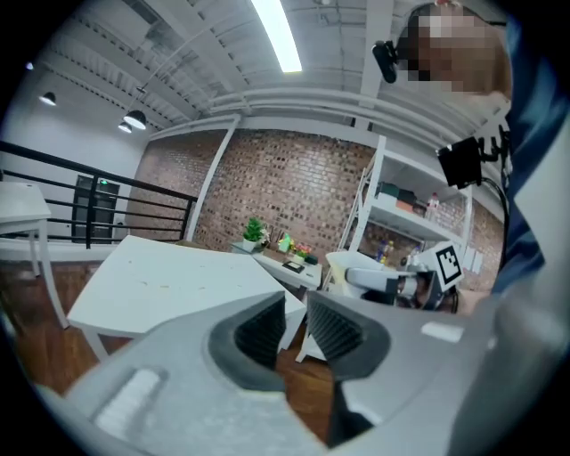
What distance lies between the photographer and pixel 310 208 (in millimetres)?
1573

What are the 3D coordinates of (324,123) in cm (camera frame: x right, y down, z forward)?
(49.9, -141.1, 160.7)

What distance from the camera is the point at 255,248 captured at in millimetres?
1197

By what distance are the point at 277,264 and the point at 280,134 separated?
5.954 ft

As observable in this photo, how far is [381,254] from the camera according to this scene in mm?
1030

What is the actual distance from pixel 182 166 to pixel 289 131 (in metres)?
2.390

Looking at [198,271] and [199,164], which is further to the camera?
[199,164]

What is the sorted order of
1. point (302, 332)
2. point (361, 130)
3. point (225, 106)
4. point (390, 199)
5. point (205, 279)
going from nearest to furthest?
point (205, 279) < point (390, 199) < point (302, 332) < point (361, 130) < point (225, 106)

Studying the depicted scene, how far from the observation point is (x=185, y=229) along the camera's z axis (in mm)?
2069

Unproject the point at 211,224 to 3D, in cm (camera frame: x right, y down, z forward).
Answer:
(-121.3, 2.5, 192.9)

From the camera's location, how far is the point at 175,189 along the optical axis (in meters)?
2.309

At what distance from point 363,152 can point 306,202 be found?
0.981m

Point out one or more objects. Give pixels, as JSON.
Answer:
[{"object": "table", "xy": [168, 285]}]

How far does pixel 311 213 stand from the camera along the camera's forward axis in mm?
1565

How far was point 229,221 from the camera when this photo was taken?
6.067 ft

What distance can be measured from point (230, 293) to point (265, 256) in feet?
2.061

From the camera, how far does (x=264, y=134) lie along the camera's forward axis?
184.5cm

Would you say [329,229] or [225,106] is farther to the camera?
[225,106]
